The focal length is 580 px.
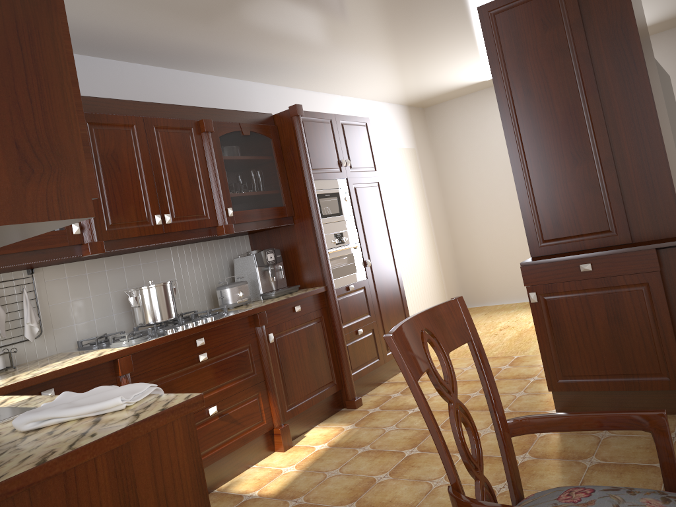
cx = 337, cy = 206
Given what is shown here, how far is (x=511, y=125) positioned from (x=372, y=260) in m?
1.68

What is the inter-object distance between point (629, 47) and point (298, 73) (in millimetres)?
2509

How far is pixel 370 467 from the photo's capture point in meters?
2.79

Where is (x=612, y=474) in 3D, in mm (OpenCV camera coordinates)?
(1064, 1038, 2258)

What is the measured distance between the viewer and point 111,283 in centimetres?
327

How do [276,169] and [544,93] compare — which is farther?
[276,169]

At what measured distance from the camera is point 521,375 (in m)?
3.79

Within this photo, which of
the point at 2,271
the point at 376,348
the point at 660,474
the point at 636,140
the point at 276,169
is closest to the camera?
the point at 660,474

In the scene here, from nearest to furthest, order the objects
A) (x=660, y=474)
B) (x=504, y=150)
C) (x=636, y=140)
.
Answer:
(x=660, y=474) < (x=636, y=140) < (x=504, y=150)

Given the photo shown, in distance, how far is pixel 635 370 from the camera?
273cm

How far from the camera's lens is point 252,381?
3.20m

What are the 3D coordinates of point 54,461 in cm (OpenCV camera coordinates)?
(-52, 47, 107)

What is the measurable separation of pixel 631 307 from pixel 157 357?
87.9 inches

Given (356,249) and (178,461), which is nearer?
(178,461)

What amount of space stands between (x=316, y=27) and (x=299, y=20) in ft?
0.66

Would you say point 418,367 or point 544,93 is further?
point 544,93

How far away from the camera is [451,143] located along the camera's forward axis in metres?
6.93

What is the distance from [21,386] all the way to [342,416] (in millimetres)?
2022

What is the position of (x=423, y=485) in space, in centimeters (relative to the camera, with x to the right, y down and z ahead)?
(36, 119, 249)

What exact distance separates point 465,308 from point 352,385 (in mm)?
2778

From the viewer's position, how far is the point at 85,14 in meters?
2.90

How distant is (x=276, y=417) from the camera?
327 cm

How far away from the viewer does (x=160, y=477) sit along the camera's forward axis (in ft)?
4.09
